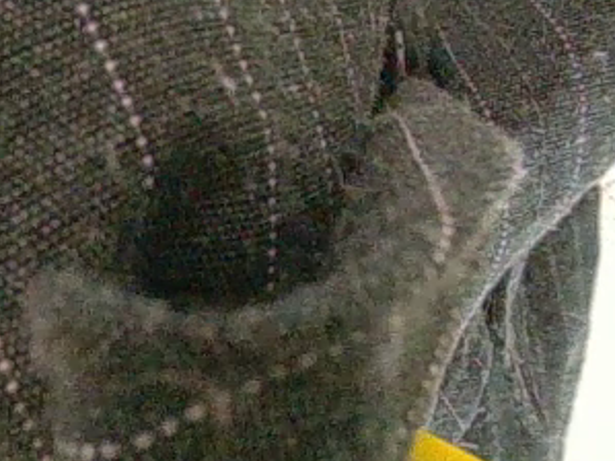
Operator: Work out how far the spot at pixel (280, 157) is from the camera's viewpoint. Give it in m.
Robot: Around 0.059 metres.
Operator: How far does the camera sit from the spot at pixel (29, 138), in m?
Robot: Around 0.048 metres.
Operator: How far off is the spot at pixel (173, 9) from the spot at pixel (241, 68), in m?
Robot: Around 0.006 metres.
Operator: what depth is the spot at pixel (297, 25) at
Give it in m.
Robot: Around 0.062 metres.
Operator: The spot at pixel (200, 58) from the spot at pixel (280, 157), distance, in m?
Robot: Around 0.009 metres.
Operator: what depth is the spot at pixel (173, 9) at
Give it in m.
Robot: Around 0.054 metres.
